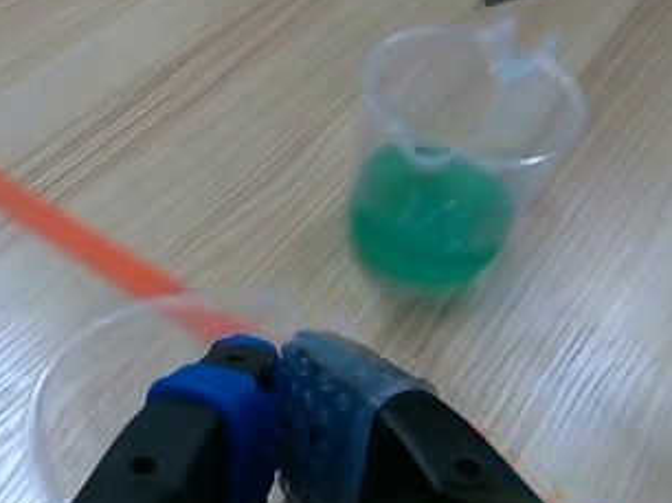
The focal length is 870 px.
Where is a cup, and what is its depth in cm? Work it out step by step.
Pixel: (471, 115)
Opposite edges: (457, 288), (480, 30)
Size in pixels = sqrt((480 - 457)**2 + (288 - 30)**2) = 259 px
Physical size ~ 11.5 cm
Depth = focal length * physical size / size in pixels = 870 * 11.5 / 259 = 38.6 cm
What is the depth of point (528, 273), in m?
0.417
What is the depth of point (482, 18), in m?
0.558
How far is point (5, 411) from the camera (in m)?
0.349
